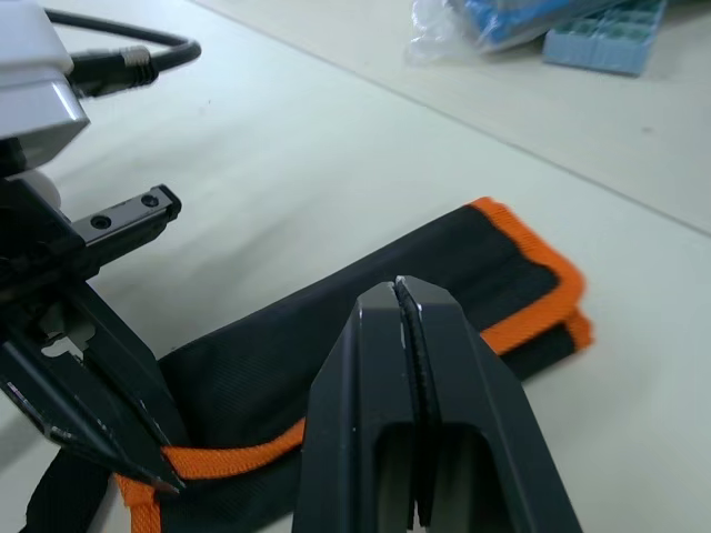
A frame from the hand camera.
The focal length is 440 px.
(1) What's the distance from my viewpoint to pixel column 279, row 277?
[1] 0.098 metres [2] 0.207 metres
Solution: [2]
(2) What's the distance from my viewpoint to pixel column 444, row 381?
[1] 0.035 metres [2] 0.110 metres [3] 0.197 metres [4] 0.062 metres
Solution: [4]
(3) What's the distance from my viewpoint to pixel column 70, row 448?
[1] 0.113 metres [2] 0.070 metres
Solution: [1]
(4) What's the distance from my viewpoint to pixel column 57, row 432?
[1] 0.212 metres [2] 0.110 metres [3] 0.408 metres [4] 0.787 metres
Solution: [2]
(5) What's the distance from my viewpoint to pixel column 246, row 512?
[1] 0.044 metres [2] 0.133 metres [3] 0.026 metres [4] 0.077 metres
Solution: [2]
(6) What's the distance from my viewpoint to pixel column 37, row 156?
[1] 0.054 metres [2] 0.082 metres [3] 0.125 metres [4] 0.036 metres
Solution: [3]
